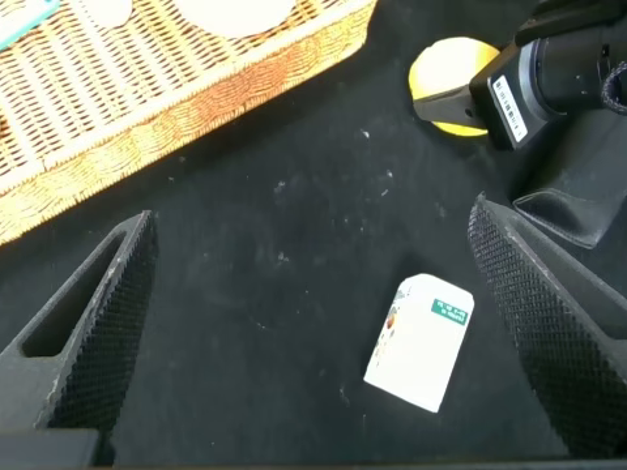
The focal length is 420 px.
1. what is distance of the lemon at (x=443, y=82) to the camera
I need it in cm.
31.9
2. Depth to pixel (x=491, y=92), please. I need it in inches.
10.5
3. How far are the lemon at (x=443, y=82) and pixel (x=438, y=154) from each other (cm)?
5.6
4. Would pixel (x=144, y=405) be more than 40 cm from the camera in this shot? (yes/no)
no
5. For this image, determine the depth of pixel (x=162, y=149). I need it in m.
0.307
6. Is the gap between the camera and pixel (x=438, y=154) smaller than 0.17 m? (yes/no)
no
